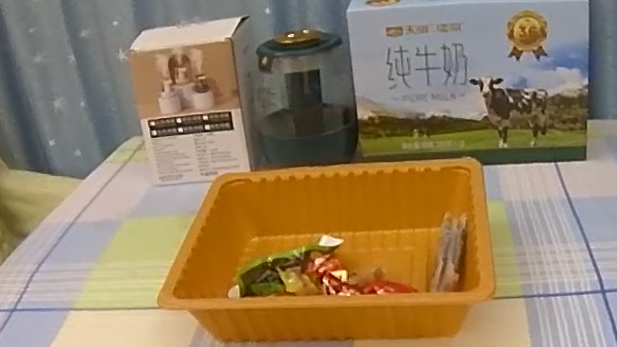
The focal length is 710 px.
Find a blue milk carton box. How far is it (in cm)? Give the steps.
Pixel: (477, 68)
Opposite edges: (352, 69), (588, 69)
Span in the image = 588 - 352 = 236 px
Physical span ≈ 27.3 cm
Distance = focal length · physical span / span in the image = 710 · 27.3 / 236 = 82.1 cm
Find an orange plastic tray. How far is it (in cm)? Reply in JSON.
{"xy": [383, 209], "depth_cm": 71.3}
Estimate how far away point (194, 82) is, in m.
0.81
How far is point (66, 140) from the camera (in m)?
1.44
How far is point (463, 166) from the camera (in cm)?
68.8
